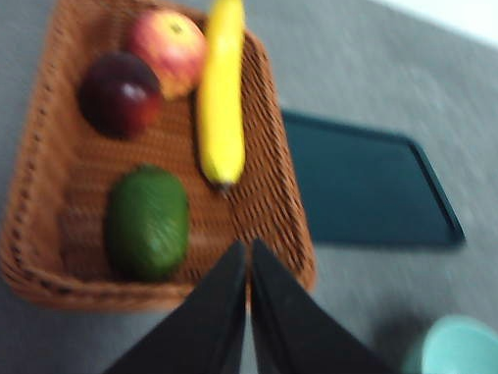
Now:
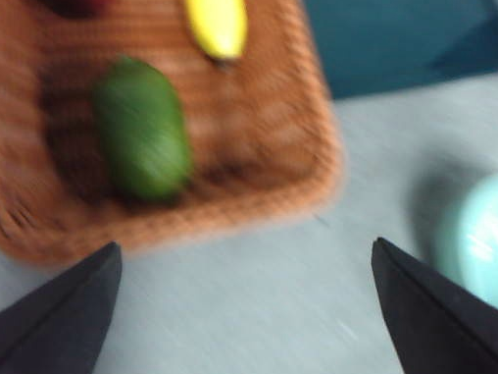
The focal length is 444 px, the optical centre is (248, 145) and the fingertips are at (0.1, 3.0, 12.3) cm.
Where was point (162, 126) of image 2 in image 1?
[173, 215]
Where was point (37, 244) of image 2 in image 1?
[43, 282]
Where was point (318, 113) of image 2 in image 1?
[296, 229]
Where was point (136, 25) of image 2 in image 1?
[157, 153]
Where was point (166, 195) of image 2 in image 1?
[162, 273]
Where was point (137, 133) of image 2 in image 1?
[152, 214]
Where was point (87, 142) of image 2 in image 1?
[93, 231]
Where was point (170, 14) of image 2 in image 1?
[185, 151]
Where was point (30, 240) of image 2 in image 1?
[38, 279]
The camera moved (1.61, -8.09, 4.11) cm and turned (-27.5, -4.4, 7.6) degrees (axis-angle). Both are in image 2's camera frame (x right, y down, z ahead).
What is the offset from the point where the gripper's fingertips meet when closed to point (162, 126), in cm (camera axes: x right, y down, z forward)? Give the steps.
Same point in image 1: (173, 215)
Lens distortion: small
Corrected for the turn = (173, 215) rotated by (27.5, 4.4, -7.6) degrees = (202, 5)
Disparity in y = 5 − 126 = -121 px
Pixels from centre = 5 − 145 = -140 px
Depth = (focal length × move down − pixels from centre × move ahead) ÷ disparity = (444 × (-8.09) − (-140) × 4.11) ÷ (-121) = (-3591.96 − (-575.4)) ÷ (-121) = -3016.56 ÷ (-121) = 24.9 cm
Right of the camera = (x − centre x) × depth ÷ focal length = (162 − 248) × 24.9 ÷ 444 = -4.8 cm
Down from the camera = (y − centre y) × depth ÷ focal length = (126 − 145) × 24.9 ÷ 444 = -1.1 cm
Offset = (right, down, depth) − fingertips = (-4.8, -1.1, 24.9) − (0.1, 3.0, 12.3) = (-4.9, -4.1, 12.6) cm
Would closing now pinch that exact spot? no
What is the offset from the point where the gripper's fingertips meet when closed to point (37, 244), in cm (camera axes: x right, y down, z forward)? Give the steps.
Same point in image 1: (43, 282)
Lens distortion: small
Corrected for the turn = (43, 282) rotated by (27.5, 4.4, -7.6) degrees = (95, 86)
Disparity in y = 86 − 244 = -158 px
Pixels from centre = 86 − 145 = -59 px
Depth = (focal length × move down − pixels from centre × move ahead) ÷ disparity = (444 × (-8.09) − (-59) × 4.11) ÷ (-158) = (-3591.96 − (-242.49)) ÷ (-158) = -3349.47 ÷ (-158) = 21.2 cm
Right of the camera = (x − centre x) × depth ÷ focal length = (37 − 248) × 21.2 ÷ 444 = -10.1 cm
Down from the camera = (y − centre y) × depth ÷ focal length = (244 − 145) × 21.2 ÷ 444 = 4.7 cm
Offset = (right, down, depth) − fingertips = (-10.1, 4.7, 21.2) − (0.1, 3.0, 12.3) = (-10.2, 1.7, 8.9) cm
Would closing now pinch that exact spot? no
